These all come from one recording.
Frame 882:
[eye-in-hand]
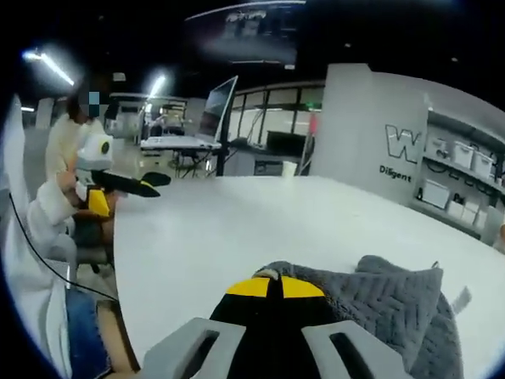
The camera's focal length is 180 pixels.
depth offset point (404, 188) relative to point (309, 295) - 5.8 ft
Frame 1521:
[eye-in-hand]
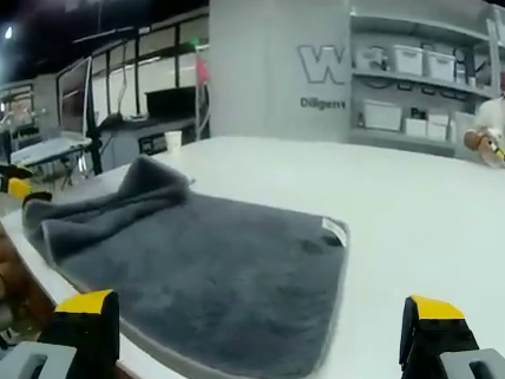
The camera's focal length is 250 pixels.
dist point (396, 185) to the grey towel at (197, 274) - 1.8 ft
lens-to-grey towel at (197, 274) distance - 1.0 ft
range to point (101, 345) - 0.2 ft
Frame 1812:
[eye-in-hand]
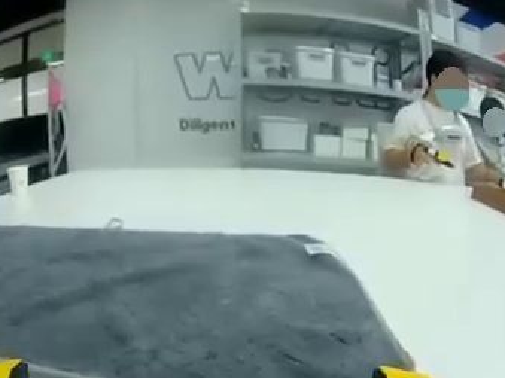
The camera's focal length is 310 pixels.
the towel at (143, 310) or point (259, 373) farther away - the towel at (143, 310)
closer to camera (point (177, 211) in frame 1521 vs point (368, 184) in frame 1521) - point (177, 211) in frame 1521
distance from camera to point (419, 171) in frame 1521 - 2.3 ft
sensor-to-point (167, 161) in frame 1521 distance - 2.9 ft
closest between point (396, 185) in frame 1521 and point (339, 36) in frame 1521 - point (396, 185) in frame 1521
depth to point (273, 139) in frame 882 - 12.3 ft
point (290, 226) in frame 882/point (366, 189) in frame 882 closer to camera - point (290, 226) in frame 882
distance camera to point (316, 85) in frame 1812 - 7.7 ft
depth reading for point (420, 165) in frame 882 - 5.4 ft
